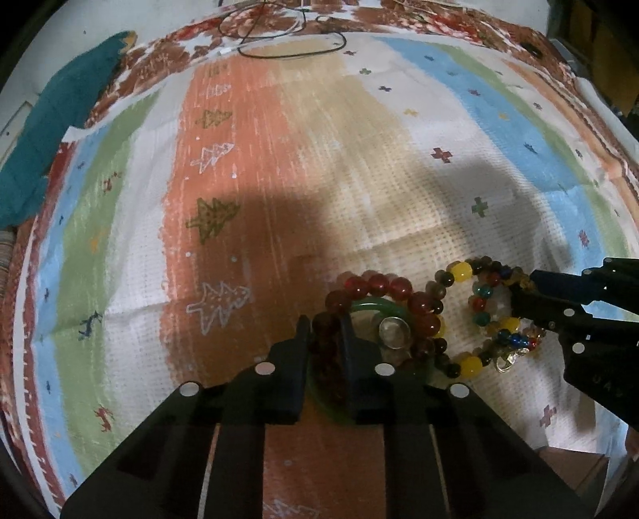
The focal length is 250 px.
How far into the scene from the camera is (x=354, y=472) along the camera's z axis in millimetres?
96

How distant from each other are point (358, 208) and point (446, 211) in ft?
0.204

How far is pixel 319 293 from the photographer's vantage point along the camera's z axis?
138mm

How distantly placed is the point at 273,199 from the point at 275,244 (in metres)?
0.035

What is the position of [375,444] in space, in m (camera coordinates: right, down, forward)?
(0.027, 0.097, 0.103)

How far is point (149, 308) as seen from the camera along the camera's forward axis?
0.434 ft

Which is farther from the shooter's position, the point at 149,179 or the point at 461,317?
the point at 149,179

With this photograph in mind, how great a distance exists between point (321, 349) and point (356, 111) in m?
0.203

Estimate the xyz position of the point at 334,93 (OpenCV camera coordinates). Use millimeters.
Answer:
(11, -177, 211)

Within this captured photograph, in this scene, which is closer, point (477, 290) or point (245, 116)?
point (477, 290)

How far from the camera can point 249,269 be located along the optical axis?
0.471 ft

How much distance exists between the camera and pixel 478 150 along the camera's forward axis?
0.175 meters

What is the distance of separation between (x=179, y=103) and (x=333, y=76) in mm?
199

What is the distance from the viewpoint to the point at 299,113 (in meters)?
0.198

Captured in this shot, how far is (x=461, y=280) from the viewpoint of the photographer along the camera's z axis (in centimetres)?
13.5

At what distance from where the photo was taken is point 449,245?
144 mm

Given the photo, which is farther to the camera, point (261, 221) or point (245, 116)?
point (245, 116)

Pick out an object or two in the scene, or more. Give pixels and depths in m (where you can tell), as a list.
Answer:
- silver ring [393, 331]
- red bead bracelet [383, 286]
- teal cloth [52, 119]
- yellow-and-dark bead bracelet [463, 272]
- striped cloth [359, 159]: 0.173 m
- black cord [291, 55]
